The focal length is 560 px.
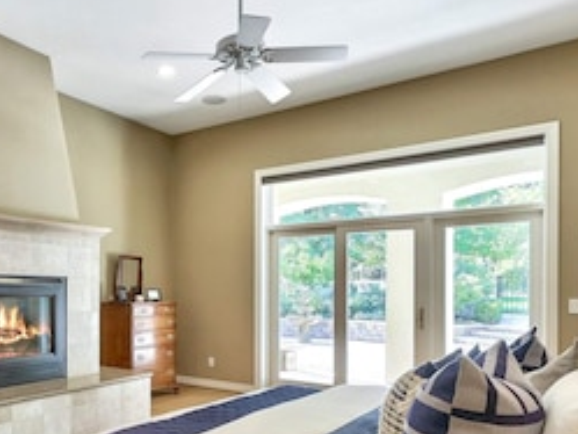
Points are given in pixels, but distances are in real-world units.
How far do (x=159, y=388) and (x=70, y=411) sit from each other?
200 centimetres

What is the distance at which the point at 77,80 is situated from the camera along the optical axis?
5259 mm

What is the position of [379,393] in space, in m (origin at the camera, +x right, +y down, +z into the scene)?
(0.44, 0.95, 3.06)

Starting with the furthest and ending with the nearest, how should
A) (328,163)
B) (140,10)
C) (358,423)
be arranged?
(328,163), (140,10), (358,423)

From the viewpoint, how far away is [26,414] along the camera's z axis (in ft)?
11.8

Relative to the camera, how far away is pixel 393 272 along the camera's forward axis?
600 cm

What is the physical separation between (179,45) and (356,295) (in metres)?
3.05

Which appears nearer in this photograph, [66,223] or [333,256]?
[66,223]

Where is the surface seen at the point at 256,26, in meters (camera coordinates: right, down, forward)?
(-0.24, -1.04, 3.42)

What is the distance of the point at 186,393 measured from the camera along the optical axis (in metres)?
6.15

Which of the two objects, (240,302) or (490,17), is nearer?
(490,17)

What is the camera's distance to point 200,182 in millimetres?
6836

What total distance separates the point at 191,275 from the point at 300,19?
11.0 feet

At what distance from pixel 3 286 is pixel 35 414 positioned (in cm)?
102

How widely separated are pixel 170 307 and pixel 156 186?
1.57 metres

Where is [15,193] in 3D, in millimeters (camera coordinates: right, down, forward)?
(-2199, -199, 4198)

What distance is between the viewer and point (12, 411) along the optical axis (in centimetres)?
348

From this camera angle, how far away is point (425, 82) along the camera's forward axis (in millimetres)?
5816

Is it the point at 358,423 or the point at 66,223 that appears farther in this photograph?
the point at 66,223

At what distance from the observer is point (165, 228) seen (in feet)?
22.6

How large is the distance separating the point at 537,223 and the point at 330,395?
327cm

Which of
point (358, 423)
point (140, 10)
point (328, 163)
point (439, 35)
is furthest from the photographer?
point (328, 163)

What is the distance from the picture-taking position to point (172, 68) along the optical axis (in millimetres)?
5073
